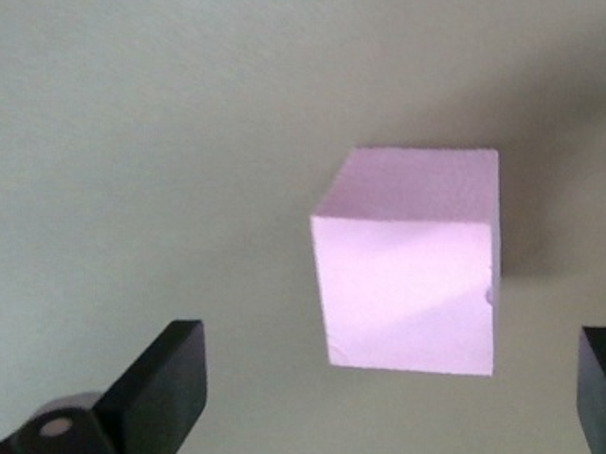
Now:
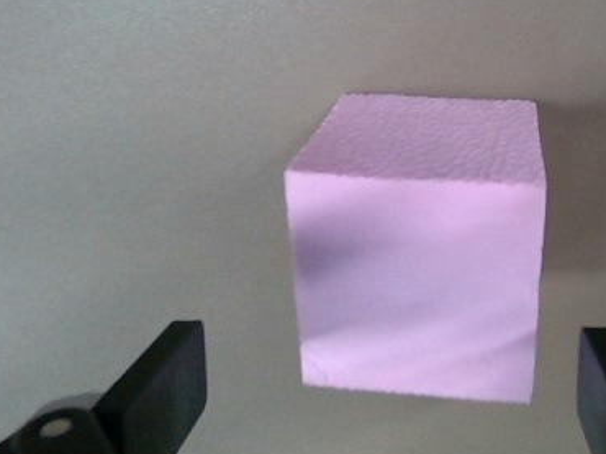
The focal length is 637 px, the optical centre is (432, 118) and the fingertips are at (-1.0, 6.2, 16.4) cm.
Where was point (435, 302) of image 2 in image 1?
[422, 307]
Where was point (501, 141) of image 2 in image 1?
[467, 187]
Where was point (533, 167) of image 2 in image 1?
[486, 209]
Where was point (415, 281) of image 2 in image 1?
[406, 291]
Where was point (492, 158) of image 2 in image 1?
[457, 201]
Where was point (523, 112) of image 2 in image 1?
[487, 160]
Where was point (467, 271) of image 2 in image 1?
[442, 283]
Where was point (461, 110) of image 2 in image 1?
[440, 160]
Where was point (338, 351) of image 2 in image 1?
[354, 342]
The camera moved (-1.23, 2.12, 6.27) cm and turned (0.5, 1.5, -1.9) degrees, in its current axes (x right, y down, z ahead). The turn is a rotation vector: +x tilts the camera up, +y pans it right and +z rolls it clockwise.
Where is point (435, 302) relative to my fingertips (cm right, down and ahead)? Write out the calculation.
Match in image 1: (422, 307)
Lens distortion: small
Without the rotation = (422, 307) rotated by (-0.5, -1.5, 1.9) degrees = (399, 313)
Disparity in x = 399 − 435 = -36 px
Pixels from centre = 399 − 432 = -33 px
Depth = (focal length × move right − pixels from centre × move ahead) ÷ disparity = (637 × (-1.23) − (-33) × 6.27) ÷ (-36) = (-783.51 − (-206.91)) ÷ (-36) = -576.6 ÷ (-36) = 16.0 cm
Right of the camera = (x − centre x) × depth ÷ focal length = (435 − 432) × 16.0 ÷ 637 = 0.1 cm
Down from the camera = (y − centre y) × depth ÷ focal length = (302 − 118) × 16.0 ÷ 637 = 4.6 cm
Offset = (right, down, depth) − fingertips = (0.1, 4.6, 16.0) − (-1.0, 6.2, 16.4) = (1.1, -1.6, -0.4) cm
Would closing now pinch that exact spot? maybe
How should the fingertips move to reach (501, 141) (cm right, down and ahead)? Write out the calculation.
Match in image 1: (467, 187)
Lens distortion: small
Without the rotation = (467, 187) rotated by (-0.5, -1.5, 1.9) degrees = (448, 193)
Disparity in x = 448 − 501 = -53 px
Pixels from centre = 448 − 432 = 16 px
Depth = (focal length × move right − pixels from centre × move ahead) ÷ disparity = (637 × (-1.23) − 16 × 6.27) ÷ (-53) = (-783.51 − 100.32) ÷ (-53) = -883.83 ÷ (-53) = 16.7 cm
Right of the camera = (x − centre x) × depth ÷ focal length = (501 − 432) × 16.7 ÷ 637 = 1.8 cm
Down from the camera = (y − centre y) × depth ÷ focal length = (141 − 118) × 16.7 ÷ 637 = 0.6 cm
Offset = (right, down, depth) − fingertips = (1.8, 0.6, 16.7) − (-1.0, 6.2, 16.4) = (2.8, -5.6, 0.3) cm
Would closing now pinch that exact spot? no
